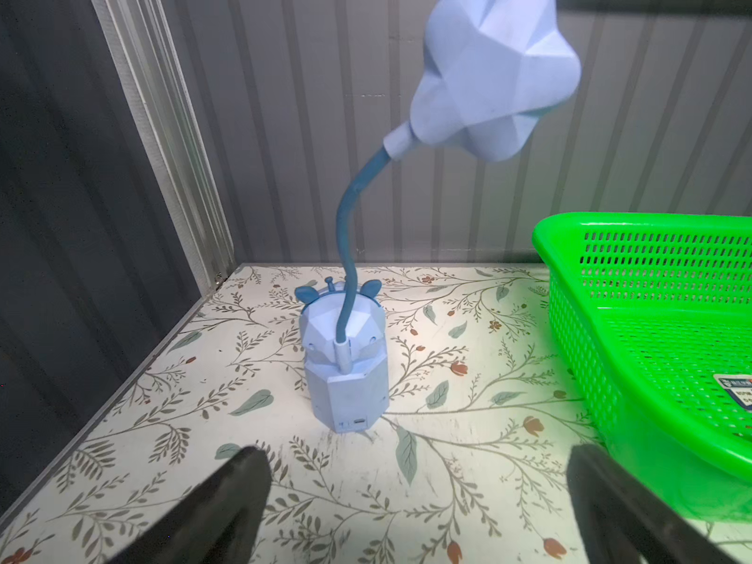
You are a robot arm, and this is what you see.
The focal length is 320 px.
### What's the left-right separation from the fingertips to the basket located at (685, 298)?
29.4 cm to the right

### How far forward must the end effector still travel before its fingertips draw level with the basket located at (685, 298)?
Approx. 23.5 cm

